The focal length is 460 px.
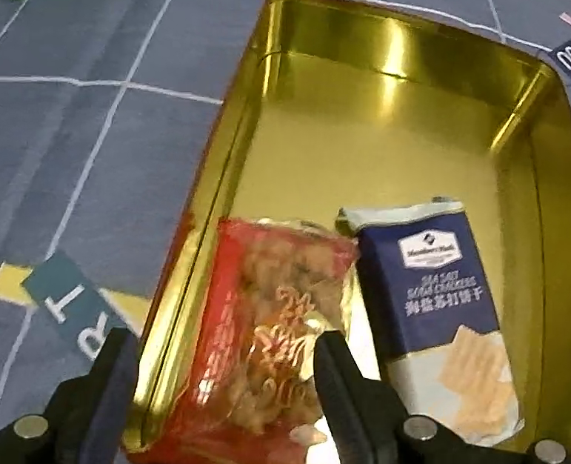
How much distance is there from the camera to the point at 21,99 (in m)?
0.24

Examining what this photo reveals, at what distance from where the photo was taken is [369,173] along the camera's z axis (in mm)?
231

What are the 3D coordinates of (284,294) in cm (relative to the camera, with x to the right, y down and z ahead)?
(0.0, 2.2, 16.2)

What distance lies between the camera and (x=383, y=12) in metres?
0.23

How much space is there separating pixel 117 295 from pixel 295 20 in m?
0.18

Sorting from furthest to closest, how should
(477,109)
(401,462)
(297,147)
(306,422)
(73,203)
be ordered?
(477,109) > (297,147) > (73,203) > (306,422) > (401,462)

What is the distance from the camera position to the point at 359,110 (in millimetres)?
249

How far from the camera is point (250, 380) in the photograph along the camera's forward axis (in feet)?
0.48

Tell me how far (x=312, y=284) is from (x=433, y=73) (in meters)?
0.16

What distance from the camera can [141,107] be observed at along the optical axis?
0.24 metres

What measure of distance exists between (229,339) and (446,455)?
0.368ft

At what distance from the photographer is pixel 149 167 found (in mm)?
221

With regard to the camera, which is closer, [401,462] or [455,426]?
[401,462]

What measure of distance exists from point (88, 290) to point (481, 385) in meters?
0.18

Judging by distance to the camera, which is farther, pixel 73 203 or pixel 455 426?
pixel 73 203

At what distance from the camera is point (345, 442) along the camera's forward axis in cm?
8.6

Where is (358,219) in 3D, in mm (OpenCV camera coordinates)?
(33, -6, 204)

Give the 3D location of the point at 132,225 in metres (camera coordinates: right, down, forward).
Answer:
(-0.072, -0.003, 0.206)

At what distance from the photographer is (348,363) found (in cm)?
10.1

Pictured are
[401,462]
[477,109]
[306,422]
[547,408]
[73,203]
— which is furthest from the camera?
[477,109]

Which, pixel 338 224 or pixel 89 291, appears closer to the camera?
pixel 89 291

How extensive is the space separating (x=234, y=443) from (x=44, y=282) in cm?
11.5

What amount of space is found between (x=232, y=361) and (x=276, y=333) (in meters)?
0.02
